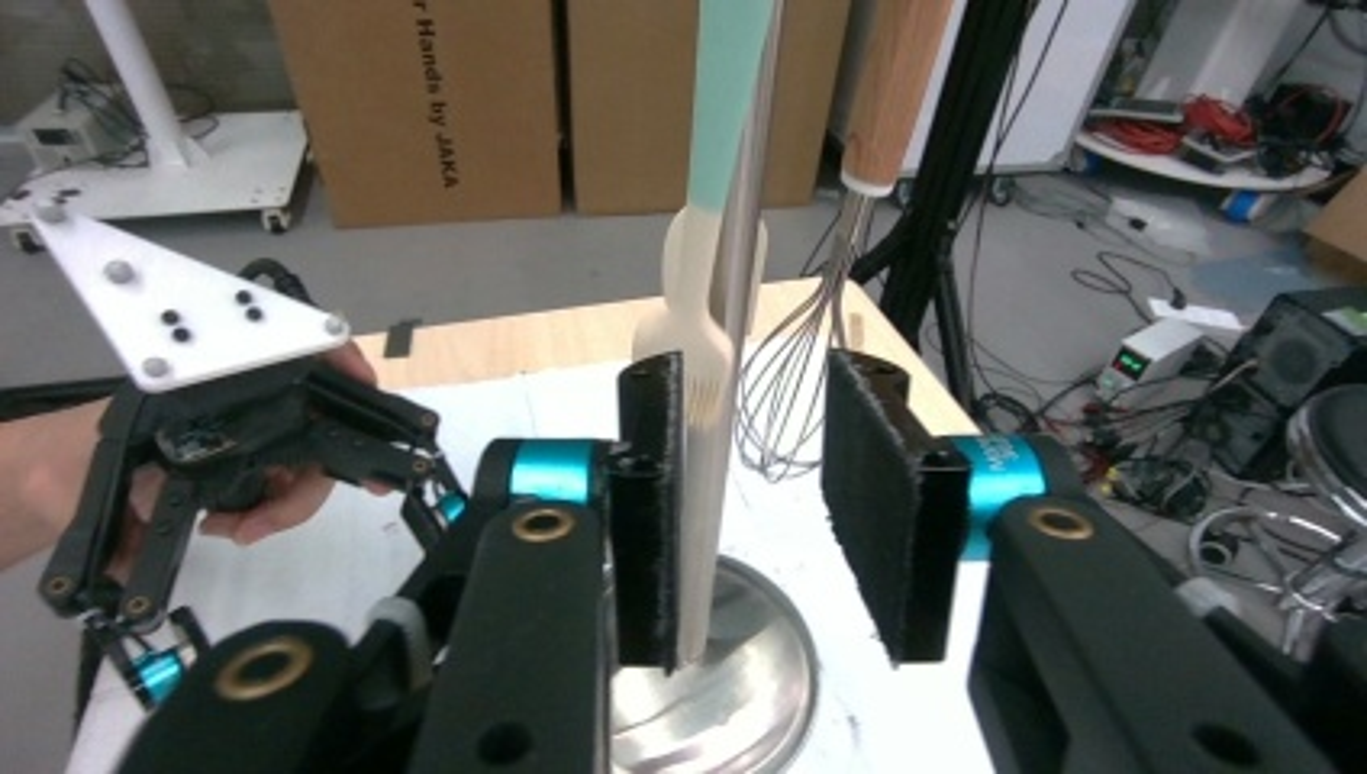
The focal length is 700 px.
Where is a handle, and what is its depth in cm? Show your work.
Pixel: (885, 104)
Edges: (858, 83), (920, 102)
Size in the image = √((920 - 858)² + (102 - 83)²) = 65 px
True size ≈ 1.9 cm
Distance = focal length · true size / size in the image = 700 · 1.9 / 65 = 20.5 cm
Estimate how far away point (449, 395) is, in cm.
53.4
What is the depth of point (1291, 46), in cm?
277.4
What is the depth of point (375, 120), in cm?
172.7
